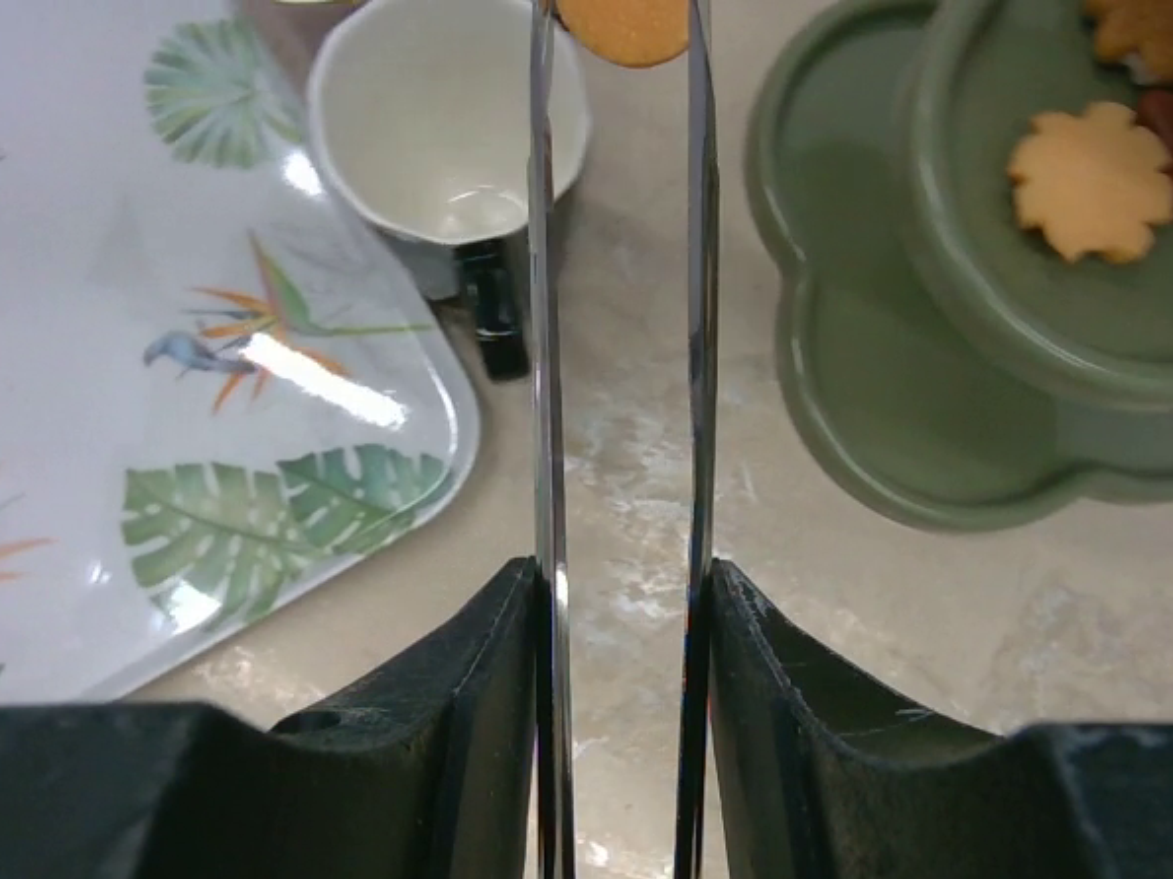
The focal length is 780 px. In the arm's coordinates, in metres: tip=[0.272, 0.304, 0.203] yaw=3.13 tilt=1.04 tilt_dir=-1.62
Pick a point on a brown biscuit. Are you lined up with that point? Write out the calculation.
Brown biscuit: pixel (1162, 34)
Spot straight below the gripper: (607, 595)
Offset right in the image ≈ 0.148 m
Offset up in the image ≈ 0.149 m
Image right, in the arm's axes = (cos(yaw), sin(yaw)) = (cos(3.13), sin(3.13)) = (-1.000, 0.012)
Image up, in the arm's axes = (-sin(yaw), cos(yaw)) = (-0.012, -1.000)
Move = offset right × image right + offset up × image up = 0.148 × (-1.000, 0.012) + 0.149 × (-0.012, -1.000) = (-0.150, -0.147) m
Target = tip + move = (0.272, 0.304) + (-0.150, -0.147) = (0.122, 0.157) m
Distance to move = √((-0.150)² + (-0.147)²) = 0.210 m
Lined up (within 0.02 m)? 0.210 ≥ 0.02, so no
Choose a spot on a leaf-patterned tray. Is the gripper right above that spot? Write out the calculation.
Leaf-patterned tray: pixel (233, 405)
Spot straight below the gripper: (607, 595)
Offset right in the image ≈ -0.156 m
Offset up in the image ≈ 0.078 m
Image right, in the arm's axes = (cos(yaw), sin(yaw)) = (cos(3.13), sin(3.13)) = (-1.000, 0.012)
Image up, in the arm's axes = (-sin(yaw), cos(yaw)) = (-0.012, -1.000)
Move = offset right × image right + offset up × image up = -0.156 × (-1.000, 0.012) + 0.078 × (-0.012, -1.000) = (0.155, -0.080) m
Target = tip + move = (0.272, 0.304) + (0.155, -0.080) = (0.427, 0.224) m
Distance to move = √(0.155² + (-0.080)²) = 0.174 m
Lined up (within 0.02 m)? 0.174 ≥ 0.02, so no
